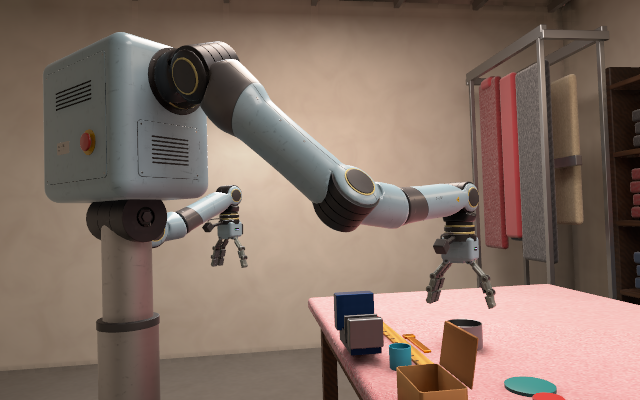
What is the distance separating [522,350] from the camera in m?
1.409

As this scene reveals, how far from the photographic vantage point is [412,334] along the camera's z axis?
1590 millimetres

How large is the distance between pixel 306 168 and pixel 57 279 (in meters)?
3.847

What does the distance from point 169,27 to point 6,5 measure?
1.314 m

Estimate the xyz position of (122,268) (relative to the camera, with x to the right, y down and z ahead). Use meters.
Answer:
(-0.391, 0.136, 0.931)

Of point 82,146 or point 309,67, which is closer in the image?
point 82,146

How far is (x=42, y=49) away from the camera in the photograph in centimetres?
393.7

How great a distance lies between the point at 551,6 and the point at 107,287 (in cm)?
484.7

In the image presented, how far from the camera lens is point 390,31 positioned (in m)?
4.365

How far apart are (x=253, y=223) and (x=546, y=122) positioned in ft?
7.962

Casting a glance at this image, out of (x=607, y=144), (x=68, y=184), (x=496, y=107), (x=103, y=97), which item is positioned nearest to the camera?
(x=103, y=97)

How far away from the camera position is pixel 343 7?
431.0 centimetres

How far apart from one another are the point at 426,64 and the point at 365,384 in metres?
3.756

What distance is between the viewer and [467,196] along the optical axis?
3.186ft

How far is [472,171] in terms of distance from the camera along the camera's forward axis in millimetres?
4102

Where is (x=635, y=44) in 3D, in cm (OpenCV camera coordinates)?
(251.1, -123.7, 374.5)

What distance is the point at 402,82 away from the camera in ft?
14.320

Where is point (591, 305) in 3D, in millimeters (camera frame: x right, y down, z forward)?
(1155, 449, 2003)

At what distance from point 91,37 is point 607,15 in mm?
4404

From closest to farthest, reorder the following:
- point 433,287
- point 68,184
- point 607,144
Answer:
1. point 68,184
2. point 433,287
3. point 607,144

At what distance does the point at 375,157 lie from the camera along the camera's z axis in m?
4.306

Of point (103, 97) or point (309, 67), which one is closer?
point (103, 97)

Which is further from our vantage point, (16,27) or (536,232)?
(16,27)
